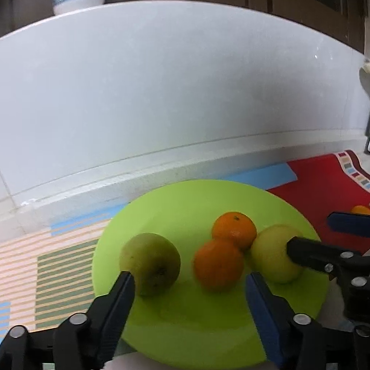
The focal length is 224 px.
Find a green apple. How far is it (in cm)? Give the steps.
Pixel: (150, 263)
Endpoints: (132, 237), (169, 288)
Size in pixels = √((169 - 132)² + (288 - 237)²) = 63 px
True size ≈ 4.8 cm
Depth = focal length · true size / size in pixels = 224 · 4.8 / 63 = 17.1 cm
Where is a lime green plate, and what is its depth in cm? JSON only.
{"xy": [192, 321], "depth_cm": 15.9}
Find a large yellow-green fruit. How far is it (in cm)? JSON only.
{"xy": [272, 254], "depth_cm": 15.9}
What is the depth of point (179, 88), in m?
0.223
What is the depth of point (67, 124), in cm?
19.7
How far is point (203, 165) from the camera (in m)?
0.282
